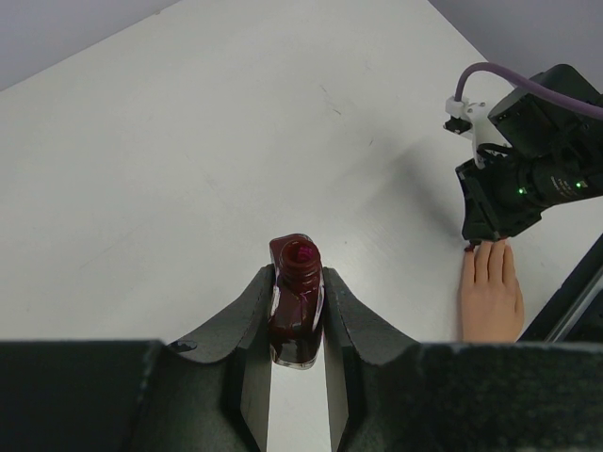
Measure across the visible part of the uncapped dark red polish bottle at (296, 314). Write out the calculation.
True size ≈ 4.6 cm
Edges: (296, 368), (297, 234)
Size in pixels = √((297 − 296)² + (368 − 234)²) = 134 px
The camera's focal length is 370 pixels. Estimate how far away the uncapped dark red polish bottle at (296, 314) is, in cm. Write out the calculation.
Depth = focal length × true size / size in pixels = 370 × 4.6 / 134 = 12.7 cm
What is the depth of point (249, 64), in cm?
54.5
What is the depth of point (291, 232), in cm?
49.2
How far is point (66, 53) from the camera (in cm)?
49.2
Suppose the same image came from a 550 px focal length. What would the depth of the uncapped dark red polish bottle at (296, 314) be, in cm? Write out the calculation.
Depth = focal length × true size / size in pixels = 550 × 4.6 / 134 = 18.9 cm
